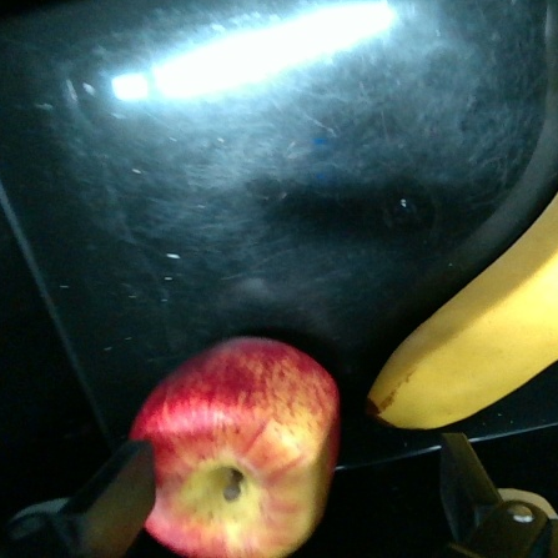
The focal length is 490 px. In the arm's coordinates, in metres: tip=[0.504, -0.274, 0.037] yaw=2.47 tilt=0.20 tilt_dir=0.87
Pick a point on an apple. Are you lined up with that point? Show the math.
Apple: at (240, 446)
Going straight down, the gripper lands at: (300, 446)
Error right in the image ≈ -0.017 m
Error up in the image ≈ 0.012 m
Image right, in the arm's axes = (cos(yaw), sin(yaw)) = (cos(2.47), sin(2.47)) = (-0.783, 0.622)
Image up, in the arm's axes = (-sin(yaw), cos(yaw)) = (-0.622, -0.783)
Move = error right × image right + error up × image up = -0.017 × (-0.783, 0.622) + 0.012 × (-0.622, -0.783) = (0.006, -0.020) m
New position = tip + move = (0.504, -0.274) + (0.006, -0.020) = (0.510, -0.294) m
Distance to move = √(0.006² + (-0.020)²) = 0.021 m
Lined up (within 0.02 m)? 0.021 ≥ 0.02, so no
